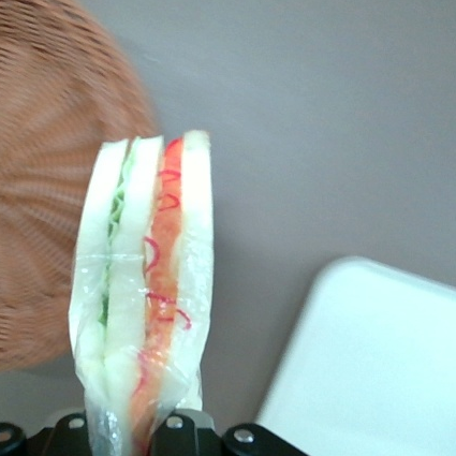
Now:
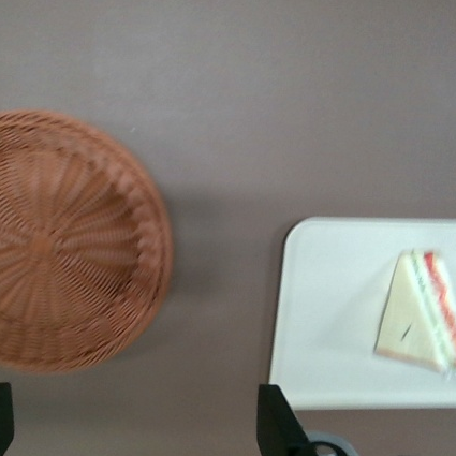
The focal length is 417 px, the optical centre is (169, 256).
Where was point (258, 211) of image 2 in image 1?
[292, 225]
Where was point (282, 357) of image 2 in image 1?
hidden
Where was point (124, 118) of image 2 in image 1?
[146, 36]
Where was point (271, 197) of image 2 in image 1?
[317, 211]
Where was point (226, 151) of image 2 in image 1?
[274, 127]
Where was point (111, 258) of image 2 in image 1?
[69, 226]
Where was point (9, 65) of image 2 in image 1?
out of view
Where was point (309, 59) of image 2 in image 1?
[429, 29]
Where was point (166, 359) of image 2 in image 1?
hidden
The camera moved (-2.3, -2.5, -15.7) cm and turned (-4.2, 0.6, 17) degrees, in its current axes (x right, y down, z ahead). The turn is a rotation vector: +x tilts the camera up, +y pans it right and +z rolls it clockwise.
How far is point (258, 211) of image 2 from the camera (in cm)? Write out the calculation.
Same point in image 1: (292, 225)
Lens distortion: small
Corrected for the turn = (292, 225) rotated by (4.2, -0.6, -17) degrees = (270, 160)
Disparity in y = 160 - 211 = -51 px
Pixels from centre = 160 - 256 = -96 px
Depth = (focal length * move down - pixels from centre * move ahead) / disparity = (417 * (-2.5) - (-96) * (-15.7)) / (-51) = (-1042.5 - 1507.2) / (-51) = -2549.7 / (-51) = 50.0 cm
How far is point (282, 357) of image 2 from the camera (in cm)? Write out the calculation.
Same point in image 1: hidden, so can't triangulate
Depth by eye: about 55.8 cm
